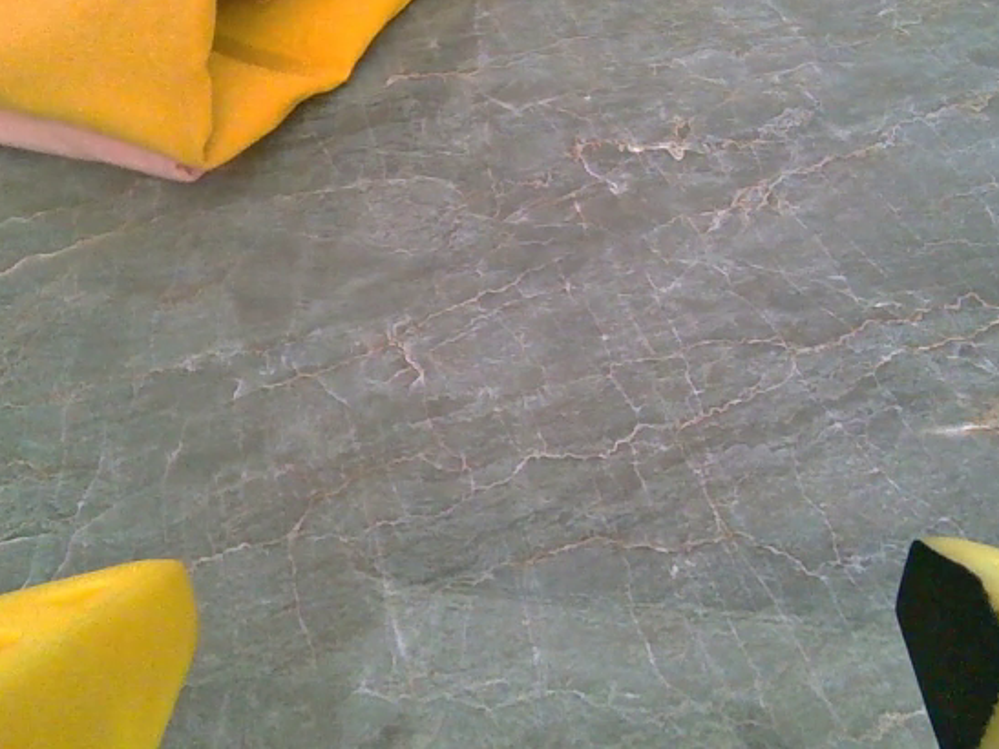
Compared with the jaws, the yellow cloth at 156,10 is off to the left.
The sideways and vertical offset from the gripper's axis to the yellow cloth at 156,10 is 0.114 m to the left and 0.061 m up.
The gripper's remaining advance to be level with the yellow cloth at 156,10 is 0.154 m.
